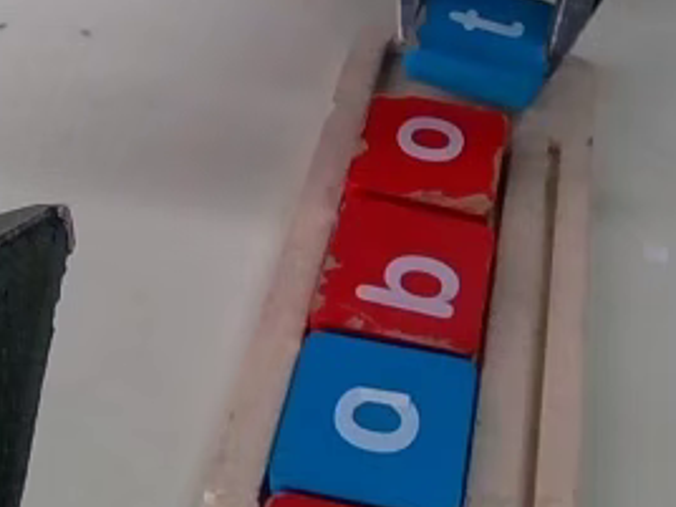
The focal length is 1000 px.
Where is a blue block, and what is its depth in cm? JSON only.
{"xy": [374, 432], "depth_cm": 16.6}
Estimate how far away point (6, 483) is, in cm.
8.4
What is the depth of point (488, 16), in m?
0.230
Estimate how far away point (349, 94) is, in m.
0.232
